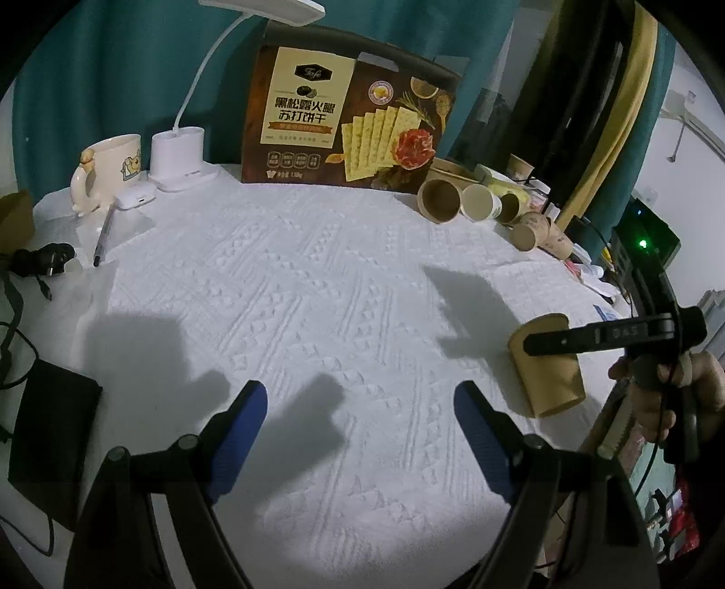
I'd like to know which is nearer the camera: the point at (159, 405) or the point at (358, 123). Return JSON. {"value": "point at (159, 405)"}
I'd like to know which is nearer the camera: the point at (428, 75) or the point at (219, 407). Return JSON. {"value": "point at (219, 407)"}
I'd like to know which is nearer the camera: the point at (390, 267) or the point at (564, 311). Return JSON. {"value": "point at (390, 267)"}
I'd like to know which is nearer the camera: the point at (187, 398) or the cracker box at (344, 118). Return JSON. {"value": "point at (187, 398)"}
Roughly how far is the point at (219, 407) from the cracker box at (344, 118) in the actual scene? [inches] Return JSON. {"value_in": 15.8}
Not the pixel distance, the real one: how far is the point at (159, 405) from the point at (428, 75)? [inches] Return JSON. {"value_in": 20.9}
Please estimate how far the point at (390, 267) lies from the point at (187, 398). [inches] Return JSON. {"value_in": 9.3}
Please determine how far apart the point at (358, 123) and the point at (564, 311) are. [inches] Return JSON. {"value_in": 17.4}
